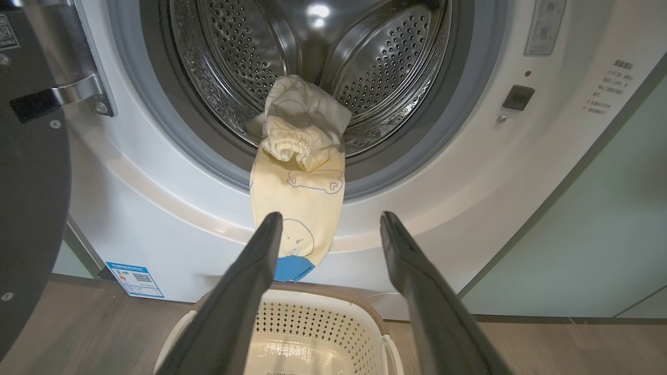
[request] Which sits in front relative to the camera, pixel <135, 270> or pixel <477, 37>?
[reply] pixel <477, 37>
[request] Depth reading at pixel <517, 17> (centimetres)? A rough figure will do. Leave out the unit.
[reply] 19
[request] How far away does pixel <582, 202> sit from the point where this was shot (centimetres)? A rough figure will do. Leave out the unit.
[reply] 29
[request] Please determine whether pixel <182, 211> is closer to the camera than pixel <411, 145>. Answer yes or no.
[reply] No.
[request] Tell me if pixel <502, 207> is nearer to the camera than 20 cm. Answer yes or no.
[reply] No.
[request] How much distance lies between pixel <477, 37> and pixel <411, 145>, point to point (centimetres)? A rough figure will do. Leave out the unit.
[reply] 11
